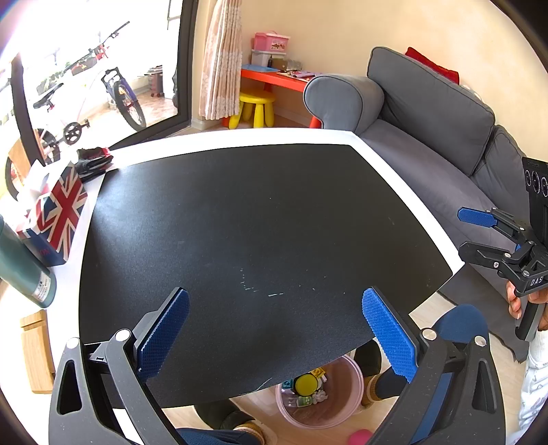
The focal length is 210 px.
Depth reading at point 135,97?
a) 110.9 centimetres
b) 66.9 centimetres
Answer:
a
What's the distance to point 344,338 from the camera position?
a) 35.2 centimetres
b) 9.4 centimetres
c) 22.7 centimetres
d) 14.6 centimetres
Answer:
c
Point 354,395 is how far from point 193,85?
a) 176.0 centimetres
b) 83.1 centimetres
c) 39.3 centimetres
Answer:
a
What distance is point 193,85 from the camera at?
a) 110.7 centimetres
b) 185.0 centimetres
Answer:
a
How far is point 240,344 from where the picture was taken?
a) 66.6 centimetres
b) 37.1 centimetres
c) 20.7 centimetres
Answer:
c
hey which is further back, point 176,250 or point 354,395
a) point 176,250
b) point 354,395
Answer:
b
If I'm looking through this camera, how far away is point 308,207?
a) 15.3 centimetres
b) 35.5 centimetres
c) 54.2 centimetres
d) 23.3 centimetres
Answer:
b
